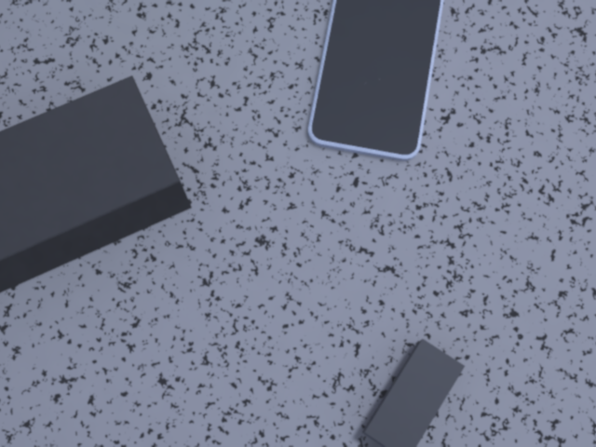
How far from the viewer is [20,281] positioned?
540mm

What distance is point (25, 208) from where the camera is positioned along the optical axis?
19.47 inches

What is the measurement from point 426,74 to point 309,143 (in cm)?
9.3

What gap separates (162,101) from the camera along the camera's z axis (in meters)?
0.577

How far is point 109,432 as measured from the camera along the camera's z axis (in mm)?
522

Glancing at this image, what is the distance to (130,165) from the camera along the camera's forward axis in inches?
19.75

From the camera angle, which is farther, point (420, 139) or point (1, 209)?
point (420, 139)

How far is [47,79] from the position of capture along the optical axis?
0.581 m

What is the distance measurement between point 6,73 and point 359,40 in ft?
0.808

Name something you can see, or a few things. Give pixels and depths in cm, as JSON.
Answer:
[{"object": "box", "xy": [33, 197], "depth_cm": 49.6}, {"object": "block", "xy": [413, 397], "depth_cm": 50.8}]

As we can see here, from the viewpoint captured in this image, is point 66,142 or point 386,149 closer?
point 66,142

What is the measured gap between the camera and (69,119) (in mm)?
509

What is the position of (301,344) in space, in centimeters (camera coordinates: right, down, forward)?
(0.2, 7.7, 53.7)

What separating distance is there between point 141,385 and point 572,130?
33.4 centimetres

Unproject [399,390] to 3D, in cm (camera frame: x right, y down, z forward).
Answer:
(6.2, 10.1, 50.9)

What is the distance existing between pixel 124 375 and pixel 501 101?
31.3cm

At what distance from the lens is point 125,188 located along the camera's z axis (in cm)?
49.8
